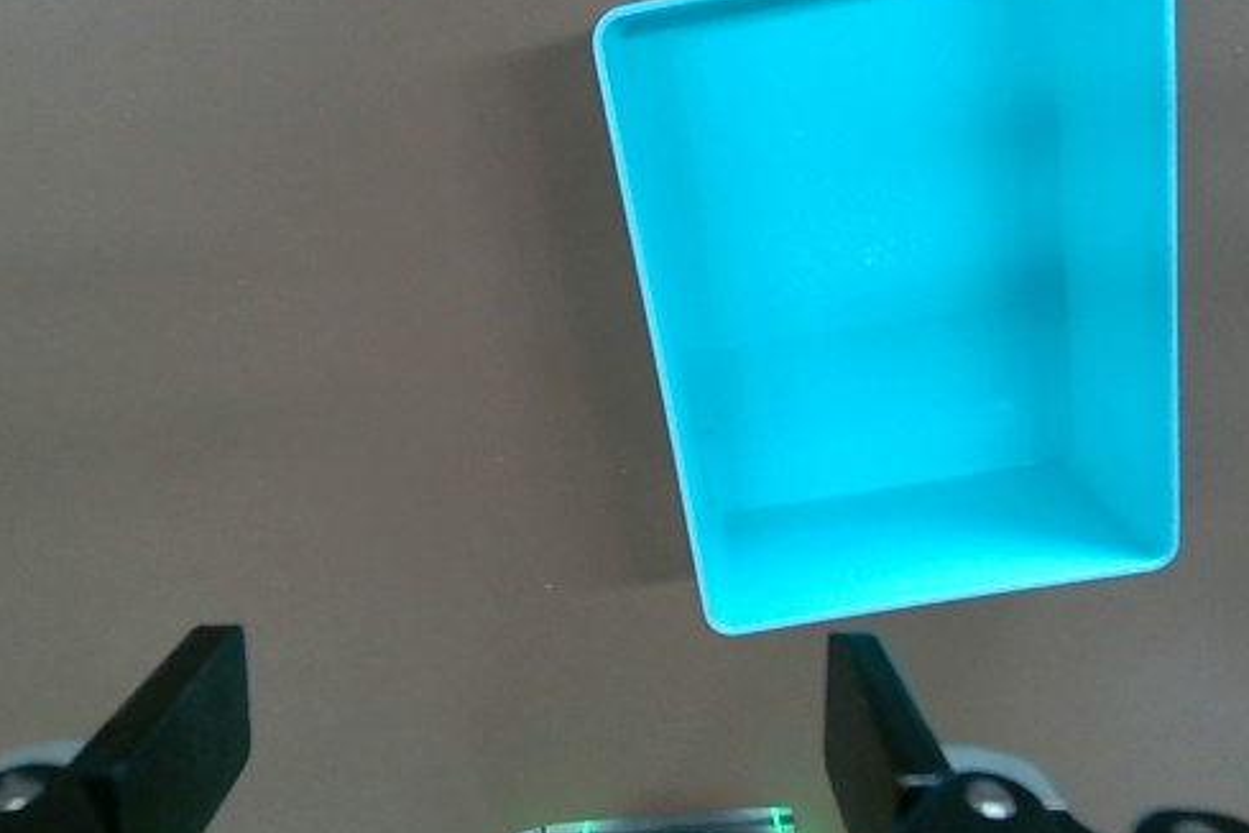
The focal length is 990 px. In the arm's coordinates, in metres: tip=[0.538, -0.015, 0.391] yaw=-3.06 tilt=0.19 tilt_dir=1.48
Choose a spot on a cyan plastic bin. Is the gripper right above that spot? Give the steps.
Cyan plastic bin: at (897, 162)
Where the gripper would land: (607, 187)
Offset right in the image ≈ 0.157 m
Offset up in the image ≈ 0.013 m
Image right, in the arm's axes = (cos(yaw), sin(yaw)) = (cos(-3.06), sin(-3.06)) = (-0.997, -0.082)
Image up, in the arm's axes = (-sin(yaw), cos(yaw)) = (0.082, -0.997)
Move = offset right × image right + offset up × image up = 0.157 × (-0.997, -0.082) + 0.013 × (0.082, -0.997) = (-0.155, -0.026) m
Goal = tip + move = (0.538, -0.015) + (-0.155, -0.026) = (0.383, -0.041) m
Length of the move = √((-0.155)² + (-0.026)²) = 0.157 m
Lined up (within 0.02 m)? 0.157 ≥ 0.02, so no
